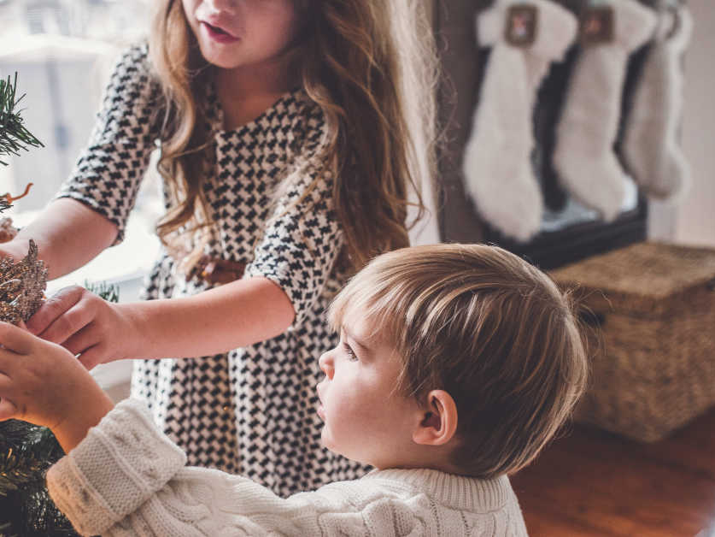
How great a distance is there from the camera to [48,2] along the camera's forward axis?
5.11 ft

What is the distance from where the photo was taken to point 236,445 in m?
1.03

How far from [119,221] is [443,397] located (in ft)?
1.59

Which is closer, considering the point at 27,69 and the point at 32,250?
the point at 32,250

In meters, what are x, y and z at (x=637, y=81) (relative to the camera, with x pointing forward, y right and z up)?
(2.68, 0.95, 0.63)

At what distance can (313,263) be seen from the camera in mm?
826

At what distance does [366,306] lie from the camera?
68 cm

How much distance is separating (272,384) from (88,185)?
330mm

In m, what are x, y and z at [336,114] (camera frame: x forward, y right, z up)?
(0.92, -0.02, 0.18)

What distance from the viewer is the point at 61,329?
0.60 m

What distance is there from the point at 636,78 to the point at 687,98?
66 centimetres

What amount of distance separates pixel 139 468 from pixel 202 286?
19.6 inches

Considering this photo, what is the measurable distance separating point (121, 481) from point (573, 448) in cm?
184

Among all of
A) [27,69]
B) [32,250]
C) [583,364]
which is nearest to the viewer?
[32,250]

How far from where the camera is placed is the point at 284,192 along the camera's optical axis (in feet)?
2.92

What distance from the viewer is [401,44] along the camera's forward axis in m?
1.09

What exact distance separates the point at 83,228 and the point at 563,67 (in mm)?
1914

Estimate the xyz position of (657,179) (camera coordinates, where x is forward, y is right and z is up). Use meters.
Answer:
(2.68, 1.02, 0.30)

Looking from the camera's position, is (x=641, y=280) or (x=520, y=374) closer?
(x=520, y=374)

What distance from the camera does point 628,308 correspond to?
2.12m

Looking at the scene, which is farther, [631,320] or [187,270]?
[631,320]

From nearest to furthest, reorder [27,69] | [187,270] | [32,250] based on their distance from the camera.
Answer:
[32,250] < [187,270] < [27,69]

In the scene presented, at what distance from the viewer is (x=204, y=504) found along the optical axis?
53cm
